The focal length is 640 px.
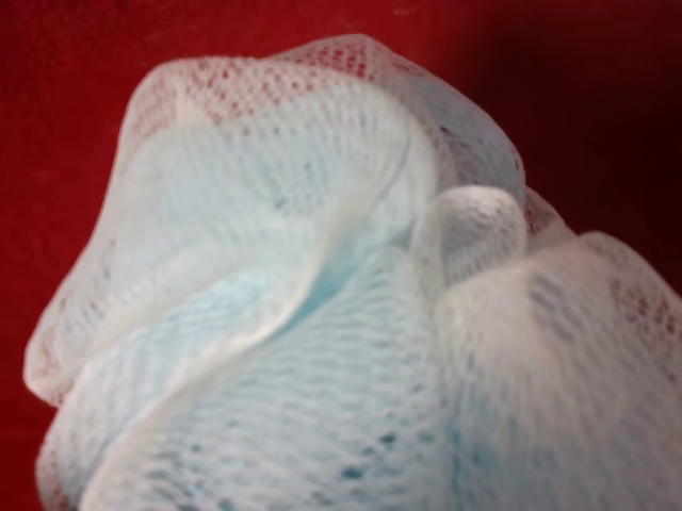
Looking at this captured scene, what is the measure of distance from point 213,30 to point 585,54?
0.11 meters

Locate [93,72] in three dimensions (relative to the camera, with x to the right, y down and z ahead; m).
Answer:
(-0.079, -0.058, 0.203)

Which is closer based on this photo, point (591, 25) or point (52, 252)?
point (591, 25)

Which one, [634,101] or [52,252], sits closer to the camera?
[634,101]

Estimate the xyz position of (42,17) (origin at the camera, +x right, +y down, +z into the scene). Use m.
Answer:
(-0.092, -0.073, 0.197)

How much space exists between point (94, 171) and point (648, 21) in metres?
0.18

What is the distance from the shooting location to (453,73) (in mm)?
199

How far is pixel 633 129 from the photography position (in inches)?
8.00

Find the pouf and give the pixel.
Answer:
(321, 320)

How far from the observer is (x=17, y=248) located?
23.0 cm

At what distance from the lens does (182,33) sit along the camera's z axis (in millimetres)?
197

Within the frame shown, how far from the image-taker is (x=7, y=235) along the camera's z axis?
8.97 inches

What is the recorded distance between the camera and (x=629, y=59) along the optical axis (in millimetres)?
195

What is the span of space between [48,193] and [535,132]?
162 mm

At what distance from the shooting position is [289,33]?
196mm

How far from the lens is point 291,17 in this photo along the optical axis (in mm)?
194

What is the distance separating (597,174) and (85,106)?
16.5cm
